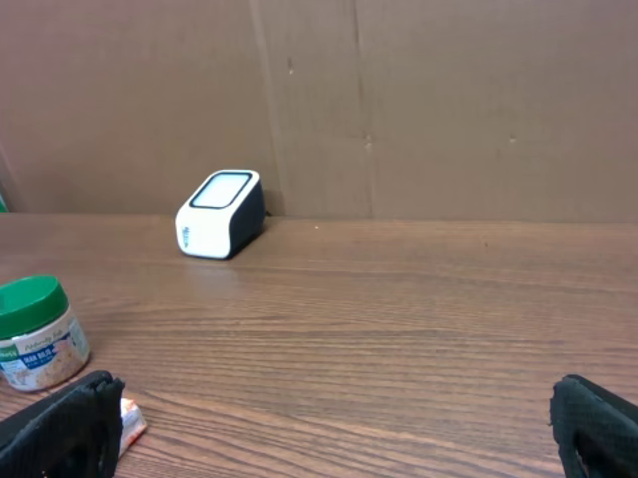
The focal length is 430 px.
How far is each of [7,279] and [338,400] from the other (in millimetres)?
539

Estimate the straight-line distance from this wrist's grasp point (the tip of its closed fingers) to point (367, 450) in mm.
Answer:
227

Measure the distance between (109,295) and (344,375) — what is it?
0.336 meters

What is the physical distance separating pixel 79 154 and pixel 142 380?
0.610m

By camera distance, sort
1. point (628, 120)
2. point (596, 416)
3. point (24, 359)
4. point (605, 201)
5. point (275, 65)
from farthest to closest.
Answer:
1. point (275, 65)
2. point (605, 201)
3. point (628, 120)
4. point (24, 359)
5. point (596, 416)

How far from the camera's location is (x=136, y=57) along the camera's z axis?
27.05 inches

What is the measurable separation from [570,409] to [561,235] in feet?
1.680

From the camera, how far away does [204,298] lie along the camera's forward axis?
1.661 feet

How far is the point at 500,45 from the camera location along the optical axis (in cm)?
49.4

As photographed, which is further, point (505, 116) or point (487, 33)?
point (505, 116)

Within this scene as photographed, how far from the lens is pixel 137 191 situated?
0.819 metres

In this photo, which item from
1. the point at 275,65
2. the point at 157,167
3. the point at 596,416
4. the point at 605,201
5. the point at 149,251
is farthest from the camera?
the point at 157,167

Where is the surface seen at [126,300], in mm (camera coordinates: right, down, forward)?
(-226, 73, 525)

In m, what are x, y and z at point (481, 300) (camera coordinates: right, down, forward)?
(0.165, 0.062, 0.425)

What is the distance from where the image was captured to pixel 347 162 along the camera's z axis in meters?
0.629

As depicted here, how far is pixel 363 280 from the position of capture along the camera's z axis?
1.613 ft

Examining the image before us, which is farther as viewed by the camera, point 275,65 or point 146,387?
point 275,65

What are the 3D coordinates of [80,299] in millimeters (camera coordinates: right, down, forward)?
(-291, 74, 545)

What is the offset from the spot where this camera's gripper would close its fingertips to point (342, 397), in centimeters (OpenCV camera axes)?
(1.3, 9.0, 24.3)

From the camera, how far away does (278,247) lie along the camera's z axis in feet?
1.981

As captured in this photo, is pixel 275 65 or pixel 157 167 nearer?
pixel 275 65

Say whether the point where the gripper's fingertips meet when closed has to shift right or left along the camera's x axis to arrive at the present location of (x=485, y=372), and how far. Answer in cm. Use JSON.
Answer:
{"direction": "right", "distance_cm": 12.9}

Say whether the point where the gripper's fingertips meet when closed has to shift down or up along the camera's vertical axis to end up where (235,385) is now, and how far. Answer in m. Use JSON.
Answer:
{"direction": "down", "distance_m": 0.089}

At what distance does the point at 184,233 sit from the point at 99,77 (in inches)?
13.67

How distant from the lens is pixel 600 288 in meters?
0.415

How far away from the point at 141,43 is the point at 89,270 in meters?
0.350

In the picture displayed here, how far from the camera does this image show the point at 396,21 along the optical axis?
1.716ft
